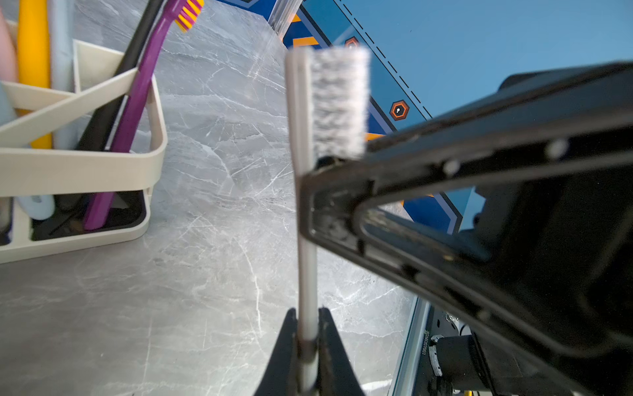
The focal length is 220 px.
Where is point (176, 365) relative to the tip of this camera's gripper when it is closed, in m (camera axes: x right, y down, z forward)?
(-0.106, 0.077, 0.080)

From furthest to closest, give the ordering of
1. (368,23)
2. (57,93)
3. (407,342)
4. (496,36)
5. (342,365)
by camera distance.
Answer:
(368,23) > (496,36) > (407,342) > (57,93) > (342,365)

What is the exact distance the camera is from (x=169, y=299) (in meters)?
0.192

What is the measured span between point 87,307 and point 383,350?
12.83 inches

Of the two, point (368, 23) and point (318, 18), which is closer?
point (368, 23)

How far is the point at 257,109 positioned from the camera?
393 mm

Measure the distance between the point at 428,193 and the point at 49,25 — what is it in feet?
0.622

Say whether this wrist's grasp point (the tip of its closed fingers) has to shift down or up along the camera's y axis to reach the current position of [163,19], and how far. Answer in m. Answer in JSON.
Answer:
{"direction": "up", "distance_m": 0.154}

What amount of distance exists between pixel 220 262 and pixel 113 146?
13.3 cm

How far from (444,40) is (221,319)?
0.615 m

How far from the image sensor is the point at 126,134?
0.154 m

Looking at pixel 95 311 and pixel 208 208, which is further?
pixel 208 208

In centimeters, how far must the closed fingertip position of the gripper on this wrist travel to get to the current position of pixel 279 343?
2.8

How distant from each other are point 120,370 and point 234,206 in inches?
6.30

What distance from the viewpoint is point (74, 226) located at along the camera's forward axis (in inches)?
6.57

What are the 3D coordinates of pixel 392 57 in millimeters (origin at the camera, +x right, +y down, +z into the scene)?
(199, -309, 533)

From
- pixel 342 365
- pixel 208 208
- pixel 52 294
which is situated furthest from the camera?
pixel 208 208

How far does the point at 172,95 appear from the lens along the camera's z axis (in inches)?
11.72

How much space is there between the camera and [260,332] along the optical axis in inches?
8.81

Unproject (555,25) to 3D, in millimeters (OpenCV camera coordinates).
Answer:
(425, -273, 382)

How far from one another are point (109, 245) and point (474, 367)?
443 millimetres

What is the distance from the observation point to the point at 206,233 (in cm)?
23.8

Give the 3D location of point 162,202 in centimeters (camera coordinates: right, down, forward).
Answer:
(-15.0, 0.8, 22.6)

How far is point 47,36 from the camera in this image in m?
0.116

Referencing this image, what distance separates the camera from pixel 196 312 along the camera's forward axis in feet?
0.655

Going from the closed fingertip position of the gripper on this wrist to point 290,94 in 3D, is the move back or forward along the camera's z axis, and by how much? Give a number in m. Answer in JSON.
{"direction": "back", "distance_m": 0.049}

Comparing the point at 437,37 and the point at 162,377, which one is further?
the point at 437,37
